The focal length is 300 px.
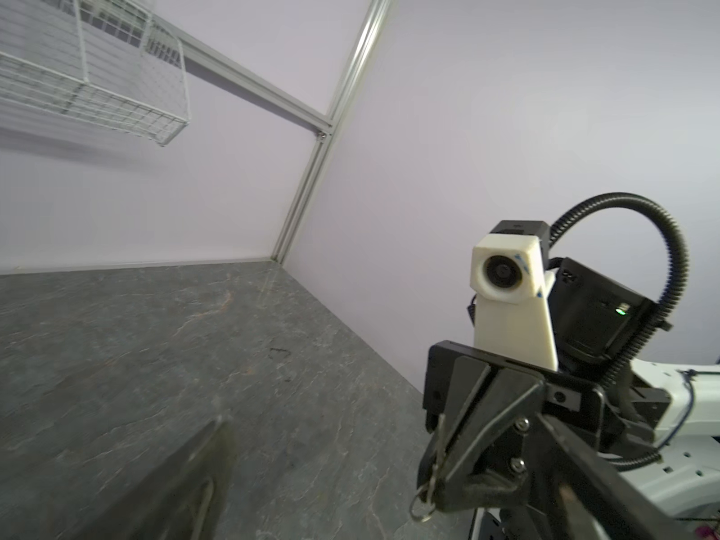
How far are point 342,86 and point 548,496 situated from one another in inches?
34.52

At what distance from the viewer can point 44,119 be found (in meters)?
0.445

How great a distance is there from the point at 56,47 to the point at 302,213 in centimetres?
55.6

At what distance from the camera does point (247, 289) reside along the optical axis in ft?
2.340

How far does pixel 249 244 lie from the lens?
0.847 meters

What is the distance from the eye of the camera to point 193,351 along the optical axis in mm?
500

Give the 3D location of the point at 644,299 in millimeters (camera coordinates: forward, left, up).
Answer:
(192, -189, -19)

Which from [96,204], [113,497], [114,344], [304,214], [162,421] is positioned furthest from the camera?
[304,214]

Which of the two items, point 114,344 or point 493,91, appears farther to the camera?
point 493,91

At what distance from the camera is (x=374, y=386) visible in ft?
2.067

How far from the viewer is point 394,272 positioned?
2.549ft

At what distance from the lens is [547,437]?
8.1 centimetres

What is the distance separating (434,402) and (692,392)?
27.4cm

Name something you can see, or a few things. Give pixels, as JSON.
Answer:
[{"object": "small ring", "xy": [423, 502]}]

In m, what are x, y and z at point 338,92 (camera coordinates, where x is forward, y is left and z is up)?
(0.794, 0.054, 0.434)

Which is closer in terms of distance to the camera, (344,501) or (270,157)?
(344,501)

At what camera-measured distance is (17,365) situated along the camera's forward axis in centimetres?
37.3

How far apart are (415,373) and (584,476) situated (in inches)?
28.69
